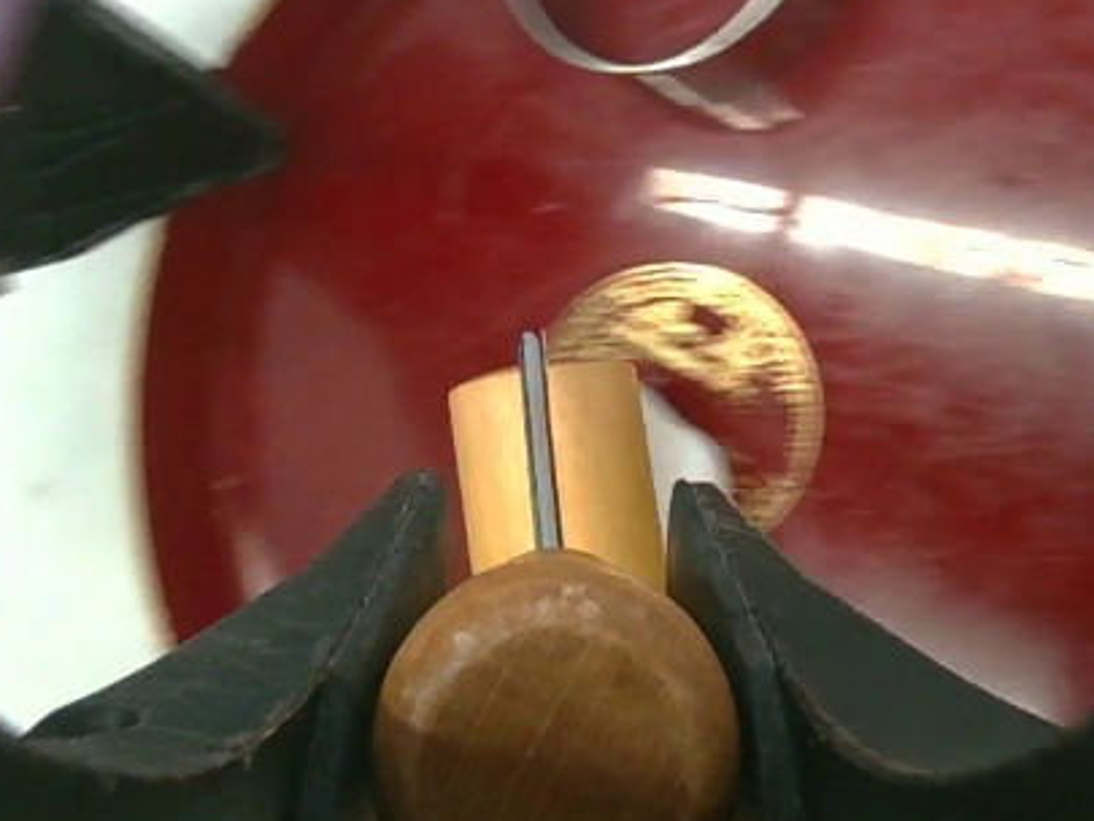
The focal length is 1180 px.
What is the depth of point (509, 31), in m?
0.305
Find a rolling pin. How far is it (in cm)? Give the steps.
Position in the image: (552, 711)
Edge pixels: (421, 620), (727, 690)
Size in pixels = √((727 − 421)² + (690 − 620)²) = 314 px
Actual size ≈ 2.5 cm
Distance = focal length × actual size ÷ size in pixels = 1180 × 2.5 ÷ 314 = 9.4 cm
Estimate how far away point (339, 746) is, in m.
0.086
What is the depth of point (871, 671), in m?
0.085
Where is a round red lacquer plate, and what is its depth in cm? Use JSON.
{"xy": [1038, 306], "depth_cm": 24.4}
